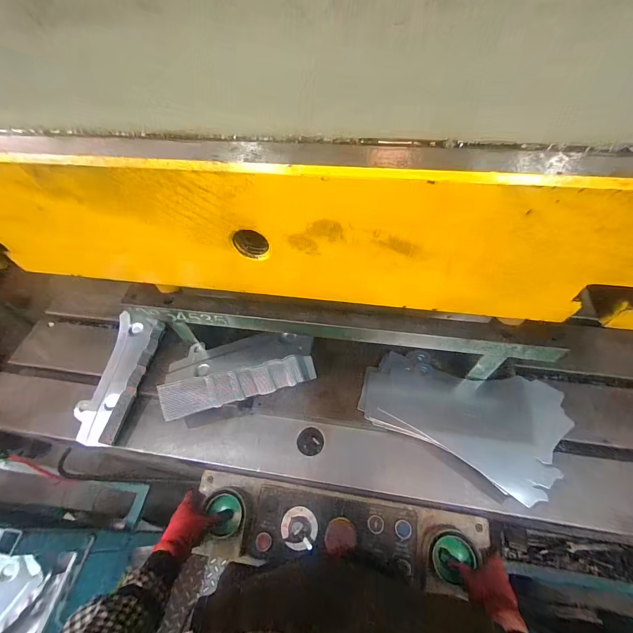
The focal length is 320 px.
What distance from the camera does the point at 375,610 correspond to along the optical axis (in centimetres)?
47.8

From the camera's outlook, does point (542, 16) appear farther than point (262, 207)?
No

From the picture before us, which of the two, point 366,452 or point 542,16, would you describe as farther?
point 366,452

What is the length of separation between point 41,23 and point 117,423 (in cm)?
65.5

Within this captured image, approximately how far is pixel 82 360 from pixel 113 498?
107.5cm

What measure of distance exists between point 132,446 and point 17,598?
61.2 cm

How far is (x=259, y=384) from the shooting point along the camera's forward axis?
578 millimetres

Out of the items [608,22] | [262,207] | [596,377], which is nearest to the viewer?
[608,22]

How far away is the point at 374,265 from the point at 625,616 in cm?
171.0

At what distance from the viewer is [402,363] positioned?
64.6cm

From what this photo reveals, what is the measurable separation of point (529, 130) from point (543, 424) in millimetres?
594

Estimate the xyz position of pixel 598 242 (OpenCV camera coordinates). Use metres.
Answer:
(0.133, -0.035, 0.149)

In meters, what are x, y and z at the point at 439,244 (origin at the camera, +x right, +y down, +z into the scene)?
(0.064, -0.037, 0.165)

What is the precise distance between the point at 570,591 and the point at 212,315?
1743mm

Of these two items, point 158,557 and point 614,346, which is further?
point 614,346

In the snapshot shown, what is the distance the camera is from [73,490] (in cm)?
161.8

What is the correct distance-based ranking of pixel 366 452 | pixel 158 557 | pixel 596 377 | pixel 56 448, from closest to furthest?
1. pixel 158 557
2. pixel 366 452
3. pixel 596 377
4. pixel 56 448

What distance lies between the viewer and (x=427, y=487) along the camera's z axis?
565 millimetres

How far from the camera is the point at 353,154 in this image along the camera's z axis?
0.147 meters

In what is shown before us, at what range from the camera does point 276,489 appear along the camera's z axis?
2.047 ft

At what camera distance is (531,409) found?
0.581 metres

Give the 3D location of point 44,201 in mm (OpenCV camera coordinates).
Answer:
(-162, -69, 188)

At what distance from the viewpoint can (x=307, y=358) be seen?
1.844 feet
